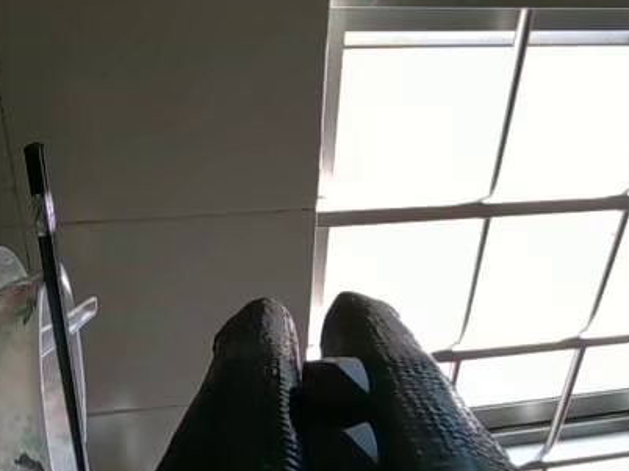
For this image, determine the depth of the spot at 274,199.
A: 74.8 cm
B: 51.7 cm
B
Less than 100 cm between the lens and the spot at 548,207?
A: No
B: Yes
B
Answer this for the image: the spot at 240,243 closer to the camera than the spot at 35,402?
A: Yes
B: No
B
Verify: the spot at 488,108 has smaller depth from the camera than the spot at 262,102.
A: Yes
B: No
B
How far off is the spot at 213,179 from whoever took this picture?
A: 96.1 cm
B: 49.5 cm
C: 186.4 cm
B
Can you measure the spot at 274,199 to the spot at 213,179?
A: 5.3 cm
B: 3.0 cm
A
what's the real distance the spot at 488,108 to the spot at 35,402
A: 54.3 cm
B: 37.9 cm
A
